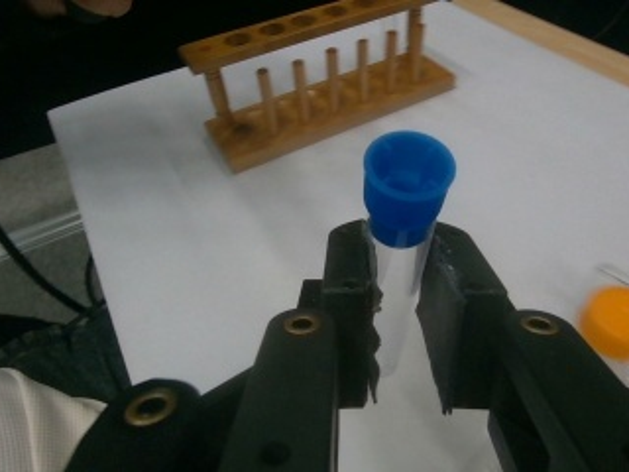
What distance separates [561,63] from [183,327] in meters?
0.456

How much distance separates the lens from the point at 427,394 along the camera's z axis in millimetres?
228

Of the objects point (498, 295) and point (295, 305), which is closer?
point (498, 295)

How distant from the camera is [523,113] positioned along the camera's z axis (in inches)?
15.25

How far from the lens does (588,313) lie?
0.402 feet

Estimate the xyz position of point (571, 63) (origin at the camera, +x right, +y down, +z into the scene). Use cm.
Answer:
(27.8, -18.7, 43.7)

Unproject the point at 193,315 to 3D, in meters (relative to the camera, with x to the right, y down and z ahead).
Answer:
(-0.076, 0.051, 0.279)

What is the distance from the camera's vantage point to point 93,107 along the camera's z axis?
461mm

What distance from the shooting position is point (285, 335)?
6.8cm

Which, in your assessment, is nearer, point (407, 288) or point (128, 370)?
point (407, 288)

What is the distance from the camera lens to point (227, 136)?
0.378 metres

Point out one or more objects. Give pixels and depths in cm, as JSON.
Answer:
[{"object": "blue cap", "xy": [407, 185], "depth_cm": 6.6}]

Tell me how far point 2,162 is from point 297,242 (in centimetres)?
155.9

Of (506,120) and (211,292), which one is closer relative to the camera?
(211,292)

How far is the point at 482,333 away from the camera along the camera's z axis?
74mm

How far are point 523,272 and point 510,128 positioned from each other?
0.163m

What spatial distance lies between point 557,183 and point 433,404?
208mm

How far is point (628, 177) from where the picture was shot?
318 mm
